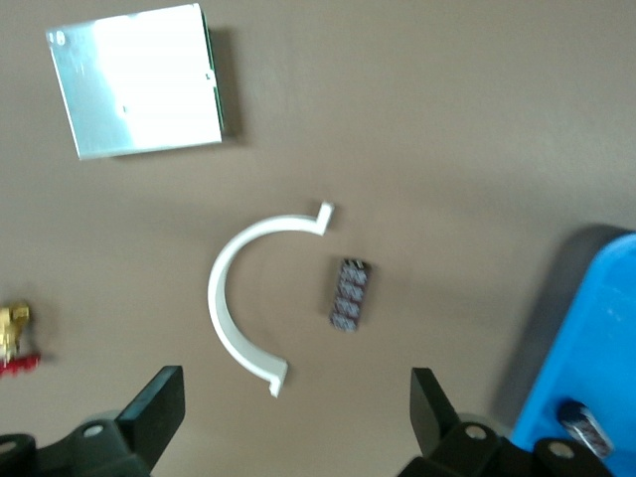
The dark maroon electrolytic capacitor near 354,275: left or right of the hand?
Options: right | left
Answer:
right
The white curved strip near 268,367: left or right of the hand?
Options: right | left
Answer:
left
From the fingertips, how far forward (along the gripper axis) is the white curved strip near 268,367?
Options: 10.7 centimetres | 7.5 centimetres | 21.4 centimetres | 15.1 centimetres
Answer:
21.4 centimetres
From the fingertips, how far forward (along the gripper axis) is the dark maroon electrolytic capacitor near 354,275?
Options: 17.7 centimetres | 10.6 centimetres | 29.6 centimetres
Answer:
17.7 centimetres
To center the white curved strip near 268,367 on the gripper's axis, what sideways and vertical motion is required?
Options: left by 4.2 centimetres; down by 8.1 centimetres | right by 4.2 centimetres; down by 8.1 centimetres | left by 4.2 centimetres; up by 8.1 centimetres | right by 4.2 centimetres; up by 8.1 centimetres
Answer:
left by 4.2 centimetres; down by 8.1 centimetres
